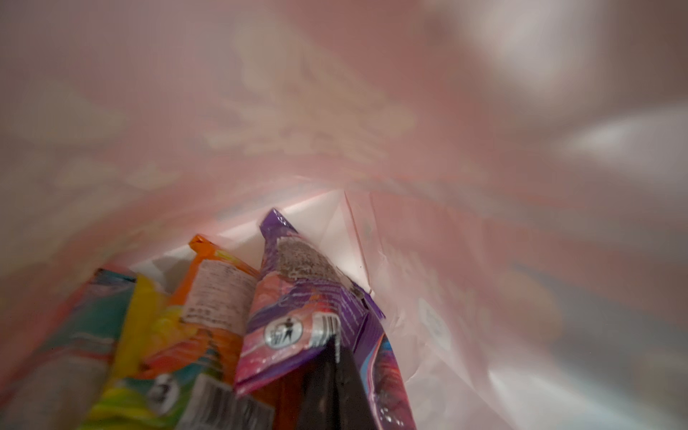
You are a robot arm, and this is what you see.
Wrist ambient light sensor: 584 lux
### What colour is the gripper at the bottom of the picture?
The gripper is black.

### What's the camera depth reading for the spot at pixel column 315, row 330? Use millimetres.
82 mm

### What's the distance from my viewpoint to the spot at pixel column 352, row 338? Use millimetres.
96 mm

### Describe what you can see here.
A dark gripper reaches towards several colourful shiny packets inside what looks like a pale pink and white bag.

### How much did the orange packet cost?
Can't tell from the photo.

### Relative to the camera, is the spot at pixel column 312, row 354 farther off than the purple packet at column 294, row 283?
no

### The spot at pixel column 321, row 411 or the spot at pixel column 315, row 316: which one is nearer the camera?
the spot at pixel column 321, row 411

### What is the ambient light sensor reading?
The ambient light sensor reads 584 lux.

